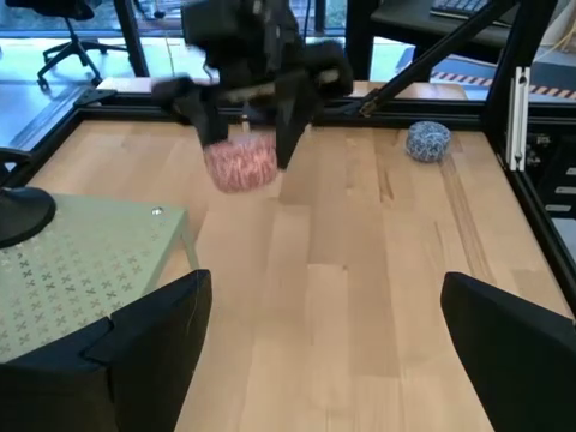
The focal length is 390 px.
Operator: From where this photo was taken, how far away is the surface at 197,202?
Robot: 54.8 centimeters
Operator: From where this photo was taken, how far away is the surface at 6,271?
Robot: 28.9 centimeters
Operator: From where this photo was taken, how far away is the surface at 145,327?
Robot: 7.0 centimeters
Operator: From where this photo was taken, how far away is the surface at 36,334?
Robot: 25.1 centimeters
Operator: From where this photo was taken, how far away is the surface at 151,72?
Robot: 235.8 centimeters
Operator: From where this photo was taken, how far away is the surface at 316,365?
Robot: 37.3 centimeters
